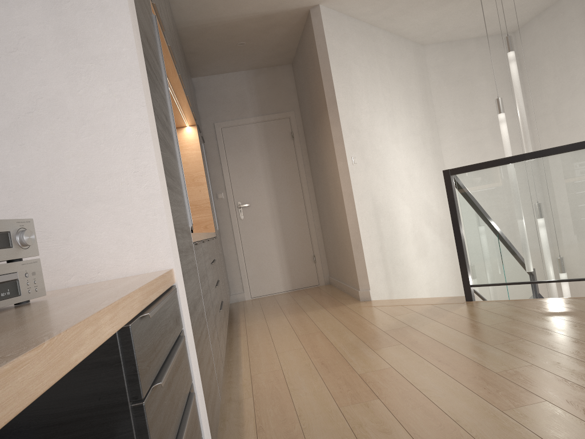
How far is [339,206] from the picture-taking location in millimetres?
4841

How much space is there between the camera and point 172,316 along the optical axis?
1.27 metres

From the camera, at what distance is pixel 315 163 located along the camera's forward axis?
571 centimetres

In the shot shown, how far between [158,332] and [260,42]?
4.66 meters

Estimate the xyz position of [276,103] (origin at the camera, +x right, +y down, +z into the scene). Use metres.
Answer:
(-0.20, -1.39, 6.09)

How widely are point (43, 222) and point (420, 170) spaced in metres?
4.87

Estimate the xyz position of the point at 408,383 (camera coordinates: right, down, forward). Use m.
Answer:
(0.53, 0.75, 2.31)

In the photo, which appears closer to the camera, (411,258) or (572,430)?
(572,430)

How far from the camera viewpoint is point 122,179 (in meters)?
1.42

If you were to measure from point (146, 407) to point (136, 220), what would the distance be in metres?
0.70

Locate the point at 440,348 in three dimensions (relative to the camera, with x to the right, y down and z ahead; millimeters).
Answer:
(804, 702, 2747)

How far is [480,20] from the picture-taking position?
18.9 feet

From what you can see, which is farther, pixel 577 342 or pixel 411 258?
pixel 411 258

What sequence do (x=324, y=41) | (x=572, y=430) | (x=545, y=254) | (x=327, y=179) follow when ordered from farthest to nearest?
(x=327, y=179) → (x=324, y=41) → (x=545, y=254) → (x=572, y=430)

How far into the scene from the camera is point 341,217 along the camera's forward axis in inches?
190

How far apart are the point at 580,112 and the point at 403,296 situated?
2871 mm

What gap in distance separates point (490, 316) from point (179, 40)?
10.8 ft

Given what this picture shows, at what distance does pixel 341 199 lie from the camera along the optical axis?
15.4 ft

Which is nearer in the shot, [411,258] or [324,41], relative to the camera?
[324,41]

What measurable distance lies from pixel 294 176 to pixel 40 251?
480 cm

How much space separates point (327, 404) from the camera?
7.34 ft

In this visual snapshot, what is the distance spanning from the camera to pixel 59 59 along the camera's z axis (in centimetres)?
141

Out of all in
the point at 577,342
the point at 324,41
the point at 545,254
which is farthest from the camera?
the point at 324,41
